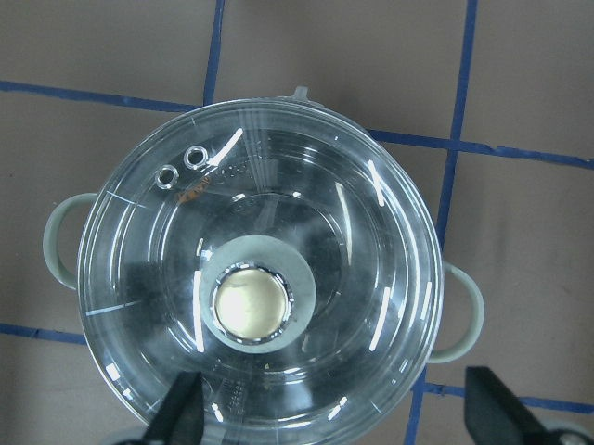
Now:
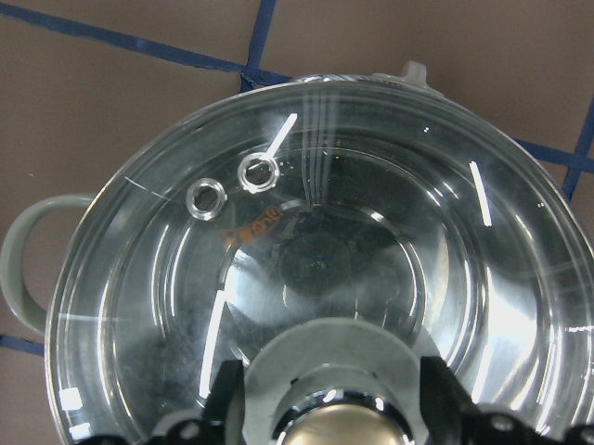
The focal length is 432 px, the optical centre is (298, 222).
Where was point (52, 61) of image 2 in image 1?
[64, 120]
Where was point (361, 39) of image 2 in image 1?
[282, 78]
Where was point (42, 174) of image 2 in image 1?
[62, 202]
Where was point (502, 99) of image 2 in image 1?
[390, 107]
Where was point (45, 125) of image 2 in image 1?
[62, 166]
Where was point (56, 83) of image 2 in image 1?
[68, 135]
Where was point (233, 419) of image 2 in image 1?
on the gripper
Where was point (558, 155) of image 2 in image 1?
[438, 142]
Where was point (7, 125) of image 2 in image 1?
[35, 169]
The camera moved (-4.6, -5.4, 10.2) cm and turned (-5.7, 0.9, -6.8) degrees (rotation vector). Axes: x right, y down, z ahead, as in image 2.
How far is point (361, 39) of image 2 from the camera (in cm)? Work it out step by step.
Match in image 1: (282, 78)
Lens distortion: small
Corrected for the turn = (282, 78) rotated by (5.7, -0.9, 6.8) degrees = (295, 27)
Shift in x = 295 − 361 = -66 px
Pixels from centre = 295 − 298 = -3 px
Depth = (focal length × move right − pixels from centre × move ahead) / shift = (432 × (-4.6) − (-3) × 10.2) / (-66) = (-1987.2 − (-30.6)) / (-66) = -1956.6 / (-66) = 29.6 cm
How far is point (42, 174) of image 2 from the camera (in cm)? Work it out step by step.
Match in image 1: (62, 202)
Lens distortion: small
Corrected for the turn = (62, 202) rotated by (5.7, -0.9, 6.8) degrees = (57, 129)
Shift in y = 129 − 174 = -45 px
Pixels from centre = 129 − 222 = -93 px
Depth = (focal length × move down − pixels from centre × move ahead) / shift = (432 × (-5.4) − (-93) × 10.2) / (-45) = (-2332.8 − (-948.6)) / (-45) = -1384.2 / (-45) = 30.8 cm
